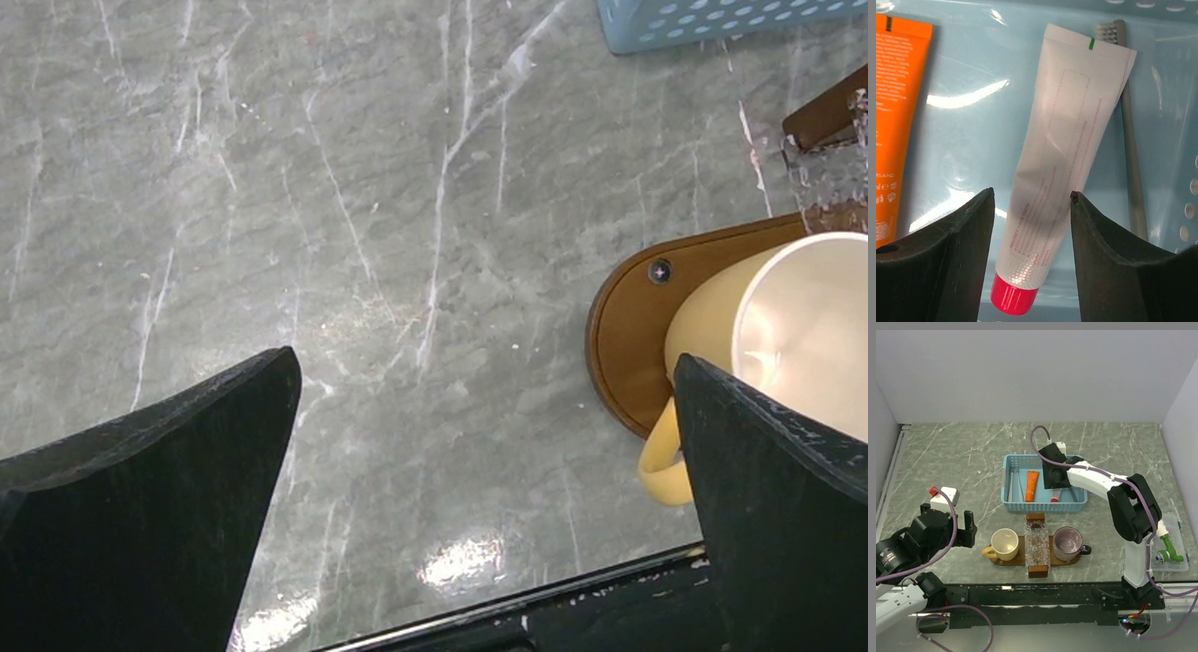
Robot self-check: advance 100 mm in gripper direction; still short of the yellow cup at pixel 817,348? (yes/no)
no
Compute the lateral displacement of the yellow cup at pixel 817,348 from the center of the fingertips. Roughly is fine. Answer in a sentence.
The side offset from the fingertips to the yellow cup at pixel 817,348 works out to 139 mm right.
